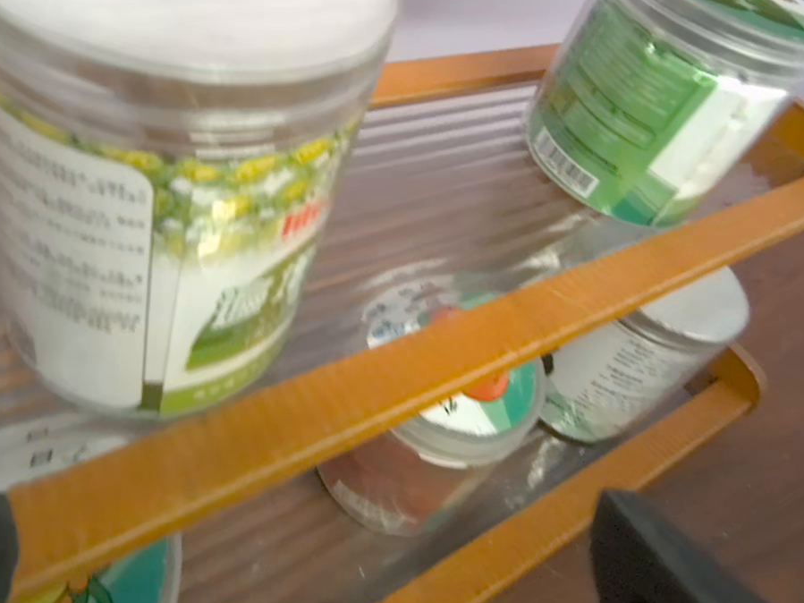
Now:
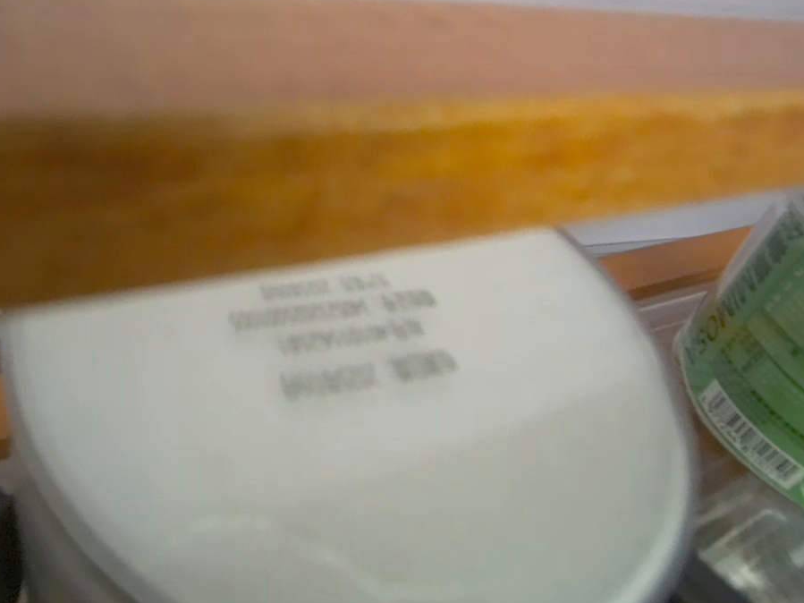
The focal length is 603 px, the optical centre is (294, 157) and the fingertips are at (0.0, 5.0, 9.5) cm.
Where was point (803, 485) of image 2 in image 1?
[596, 192]
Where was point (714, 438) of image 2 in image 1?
[541, 170]
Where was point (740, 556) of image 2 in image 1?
[555, 251]
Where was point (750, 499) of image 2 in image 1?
[575, 221]
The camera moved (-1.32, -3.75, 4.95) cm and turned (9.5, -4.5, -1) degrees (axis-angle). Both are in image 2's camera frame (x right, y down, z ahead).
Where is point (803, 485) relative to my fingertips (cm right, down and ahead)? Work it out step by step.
Match in image 1: (596, 192)
Lens distortion: small, but non-square pixels can throw off triangulation
Depth by eye ~ 18.4 cm
Right of the camera ~ 15.6 cm
Down from the camera ~ 9.3 cm
Offset = (right, down, depth) - fingertips = (15.6, 9.3, 18.4) - (0.0, 5.0, 9.5) = (15.6, 4.3, 8.9) cm
Would closing now pinch that exact spot? no
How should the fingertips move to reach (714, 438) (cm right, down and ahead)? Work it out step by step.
Match in image 1: (541, 170)
Lens distortion: small, but non-square pixels can throw off triangulation
Depth by eye ~ 20.4 cm
Right of the camera ~ 14.2 cm
Down from the camera ~ 8.8 cm
Offset = (right, down, depth) - fingertips = (14.2, 8.8, 20.4) - (0.0, 5.0, 9.5) = (14.2, 3.8, 10.9) cm
Would closing now pinch that exact spot? no
